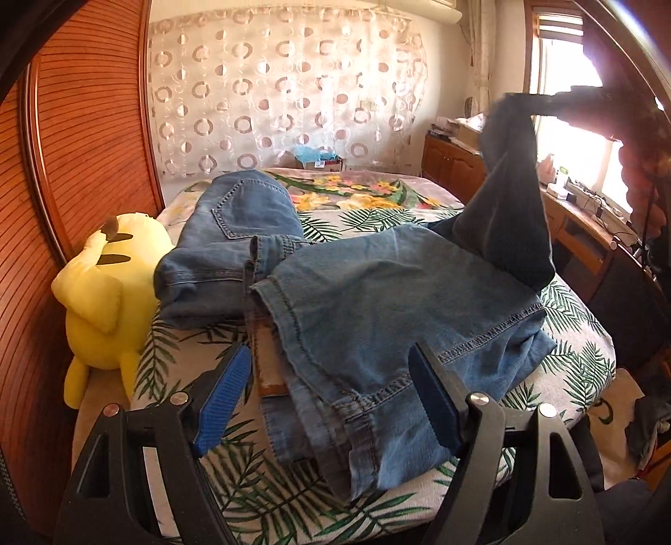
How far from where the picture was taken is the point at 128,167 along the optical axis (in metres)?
0.69

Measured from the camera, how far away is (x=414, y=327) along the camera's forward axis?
0.716ft

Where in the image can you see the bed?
[579, 356]

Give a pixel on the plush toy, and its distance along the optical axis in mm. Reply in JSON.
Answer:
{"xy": [105, 285], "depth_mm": 329}

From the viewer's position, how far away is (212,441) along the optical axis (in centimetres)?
6.5

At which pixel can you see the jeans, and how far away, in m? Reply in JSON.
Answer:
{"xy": [378, 302], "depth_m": 0.240}

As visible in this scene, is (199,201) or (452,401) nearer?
(452,401)

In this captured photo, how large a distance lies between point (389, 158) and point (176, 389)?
2.17 metres

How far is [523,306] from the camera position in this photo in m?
0.23

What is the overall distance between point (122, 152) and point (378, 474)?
108.8 centimetres

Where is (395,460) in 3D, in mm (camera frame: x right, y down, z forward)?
(42, 114, 132)

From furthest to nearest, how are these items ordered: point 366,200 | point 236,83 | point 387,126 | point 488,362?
point 387,126 → point 236,83 → point 366,200 → point 488,362

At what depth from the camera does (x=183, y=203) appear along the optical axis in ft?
3.03

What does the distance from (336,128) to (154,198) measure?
4.657 feet

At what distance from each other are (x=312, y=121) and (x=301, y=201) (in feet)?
3.50

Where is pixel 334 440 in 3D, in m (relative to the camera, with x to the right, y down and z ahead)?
(0.004, 0.103, 0.146)

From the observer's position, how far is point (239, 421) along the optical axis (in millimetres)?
175

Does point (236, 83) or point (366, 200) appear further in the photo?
point (236, 83)

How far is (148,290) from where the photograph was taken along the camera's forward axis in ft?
1.44

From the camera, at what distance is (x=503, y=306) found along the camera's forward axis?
23.1cm
